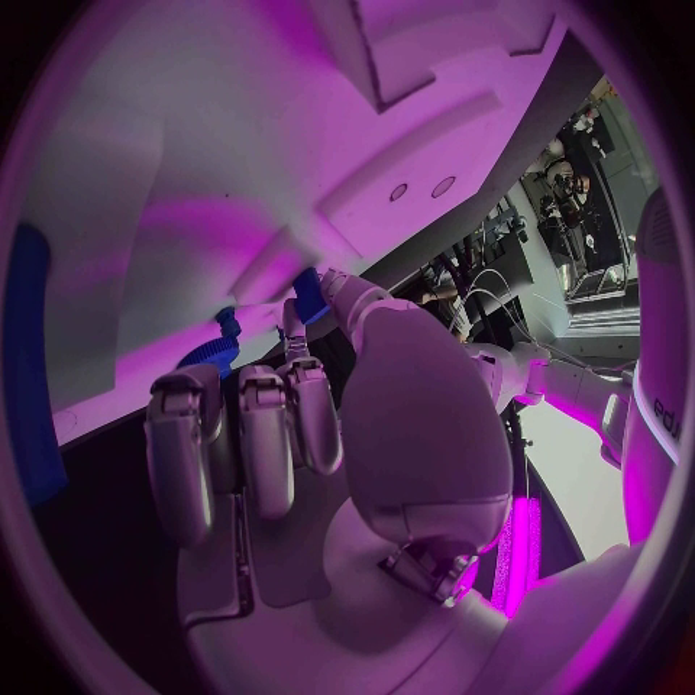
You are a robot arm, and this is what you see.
1. Is the spot at 272,290 nearer to the point the photo was taken from than the spot at 409,148? Return a boolean.
false
2. Tell me the distance from the viewpoint to the spot at 429,155.
0.078 m
3. does the spot at 414,138 exceed 0.051 m in distance from the camera
Return a boolean.
true
4. What is the depth value of the spot at 478,246?
1.062 m
5. I need to know: is the spot at 396,213 nearer the camera than the spot at 241,274 is? Return a boolean.
false
